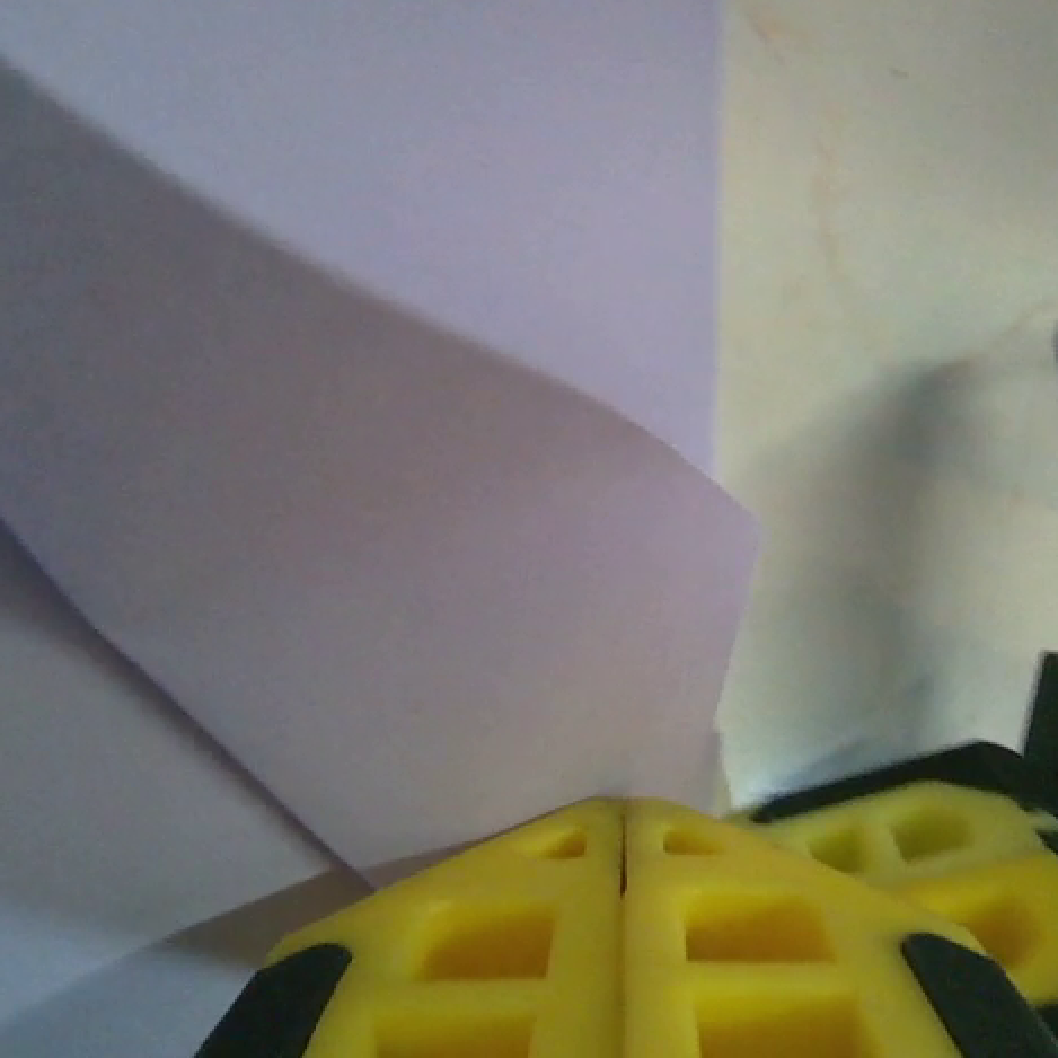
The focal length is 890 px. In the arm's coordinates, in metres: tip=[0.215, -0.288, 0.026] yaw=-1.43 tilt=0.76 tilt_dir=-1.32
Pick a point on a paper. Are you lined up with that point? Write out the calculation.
Paper: pixel (341, 540)
Going straight down, the gripper lands at: (564, 801)
Gap right in the image ≈ -0.021 m
Gap up in the image ≈ 0.038 m
Image right, in the arm's axes = (cos(yaw), sin(yaw)) = (cos(-1.43), sin(-1.43)) = (0.140, -0.990)
Image up, in the arm's axes = (-sin(yaw), cos(yaw)) = (0.990, 0.140)
Move = gap right · image right + gap up · image up = -0.021 · (0.140, -0.990) + 0.038 · (0.990, 0.140) = (0.035, 0.026) m
Target = tip + move = (0.215, -0.288) + (0.035, 0.026) = (0.250, -0.262) m
Distance to move = √(0.035² + 0.026²) = 0.044 m
Lined up (within 0.02 m)? 0.044 ≥ 0.02, so no
